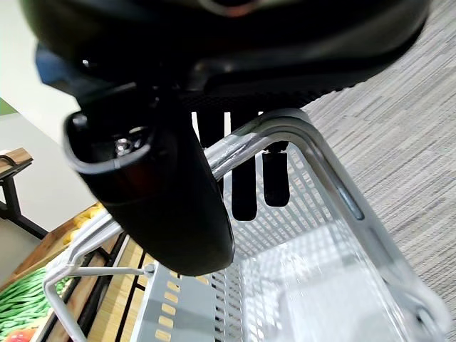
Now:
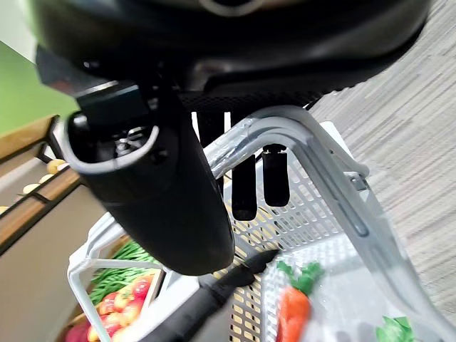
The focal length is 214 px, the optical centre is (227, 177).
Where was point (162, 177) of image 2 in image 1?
on the gripper
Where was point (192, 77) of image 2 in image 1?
on the gripper
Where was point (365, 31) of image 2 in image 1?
on the gripper
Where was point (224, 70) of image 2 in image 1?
on the gripper
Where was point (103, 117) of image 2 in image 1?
on the gripper
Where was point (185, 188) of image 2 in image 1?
on the gripper
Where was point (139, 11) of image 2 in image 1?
on the gripper
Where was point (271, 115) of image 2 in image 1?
moved
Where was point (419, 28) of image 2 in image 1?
on the gripper
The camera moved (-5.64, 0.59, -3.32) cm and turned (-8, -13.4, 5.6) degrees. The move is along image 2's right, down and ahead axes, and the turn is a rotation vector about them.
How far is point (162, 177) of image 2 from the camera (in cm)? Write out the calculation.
In image 1: it moves with the camera, so can't triangulate
Depth ~ 5.6 cm
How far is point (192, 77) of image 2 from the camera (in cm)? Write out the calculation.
In image 1: it moves with the camera, so can't triangulate
Depth ~ 5.4 cm
